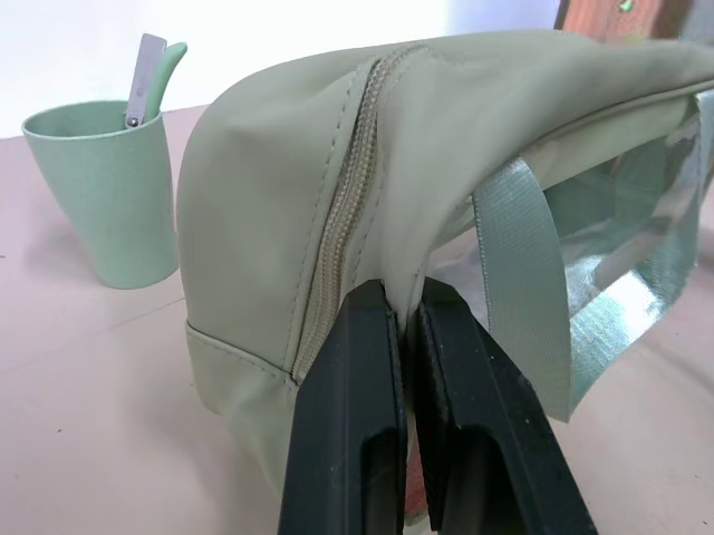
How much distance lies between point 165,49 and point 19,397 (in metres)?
0.201

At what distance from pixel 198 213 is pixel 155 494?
0.417ft

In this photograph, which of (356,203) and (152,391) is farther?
(152,391)

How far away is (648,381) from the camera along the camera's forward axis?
0.236 metres

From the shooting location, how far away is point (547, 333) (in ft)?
0.355

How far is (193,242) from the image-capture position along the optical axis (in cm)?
13.0

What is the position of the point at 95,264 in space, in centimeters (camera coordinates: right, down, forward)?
(-16.6, -0.2, 27.4)

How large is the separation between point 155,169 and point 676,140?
25.8cm

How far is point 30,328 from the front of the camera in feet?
0.846

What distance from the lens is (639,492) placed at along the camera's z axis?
188mm

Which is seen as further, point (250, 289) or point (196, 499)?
point (196, 499)

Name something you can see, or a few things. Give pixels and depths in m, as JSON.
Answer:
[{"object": "zipper", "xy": [340, 213], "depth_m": 0.103}]

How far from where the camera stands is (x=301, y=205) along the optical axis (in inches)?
4.26

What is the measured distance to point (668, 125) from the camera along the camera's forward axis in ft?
0.440

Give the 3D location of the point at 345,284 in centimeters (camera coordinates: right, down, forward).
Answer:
(-0.3, 0.4, 10.6)

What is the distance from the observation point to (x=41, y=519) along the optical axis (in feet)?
0.557

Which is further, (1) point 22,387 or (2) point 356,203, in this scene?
(1) point 22,387
